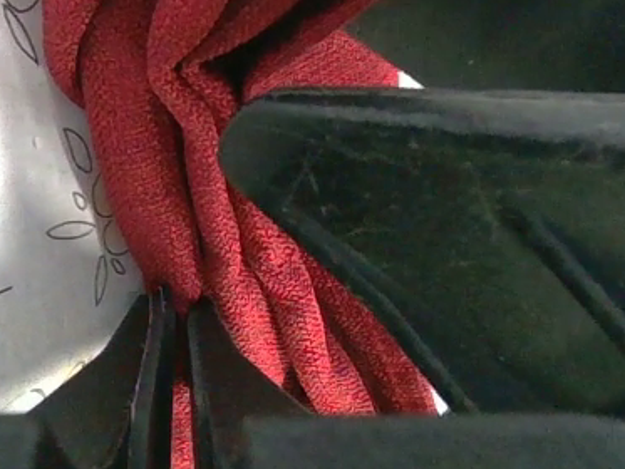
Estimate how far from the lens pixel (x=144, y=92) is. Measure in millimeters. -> 113 millimeters
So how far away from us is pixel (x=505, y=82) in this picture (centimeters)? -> 13.3 centimeters
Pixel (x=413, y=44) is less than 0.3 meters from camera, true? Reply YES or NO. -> YES
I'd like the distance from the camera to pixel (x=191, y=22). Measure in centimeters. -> 10.1 centimeters
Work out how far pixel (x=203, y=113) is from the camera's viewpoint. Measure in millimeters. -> 115 millimeters
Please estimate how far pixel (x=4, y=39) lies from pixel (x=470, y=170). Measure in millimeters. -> 70 millimeters
